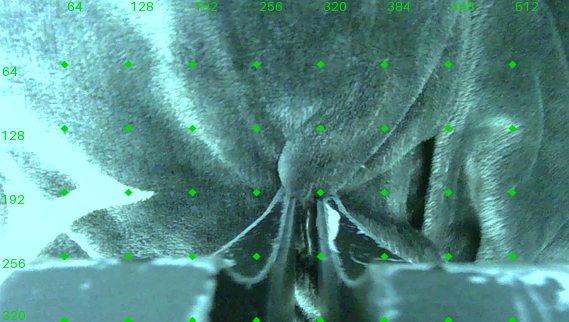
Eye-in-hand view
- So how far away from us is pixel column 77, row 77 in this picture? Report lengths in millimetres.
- Approximately 134 millimetres.
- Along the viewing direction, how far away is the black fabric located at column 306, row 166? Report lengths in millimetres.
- Approximately 131 millimetres.
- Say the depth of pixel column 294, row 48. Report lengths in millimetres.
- Approximately 127 millimetres.
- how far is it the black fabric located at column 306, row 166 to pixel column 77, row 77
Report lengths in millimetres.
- Approximately 88 millimetres.
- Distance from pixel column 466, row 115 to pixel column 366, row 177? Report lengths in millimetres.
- Approximately 44 millimetres.
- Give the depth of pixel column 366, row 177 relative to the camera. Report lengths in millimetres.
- Approximately 141 millimetres.
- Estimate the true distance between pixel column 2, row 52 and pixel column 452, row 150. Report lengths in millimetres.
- Approximately 168 millimetres.
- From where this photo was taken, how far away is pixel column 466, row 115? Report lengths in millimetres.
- Approximately 133 millimetres.
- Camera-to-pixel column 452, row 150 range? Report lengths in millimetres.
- Approximately 139 millimetres.
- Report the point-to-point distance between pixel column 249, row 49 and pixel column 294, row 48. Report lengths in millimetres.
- Approximately 16 millimetres.
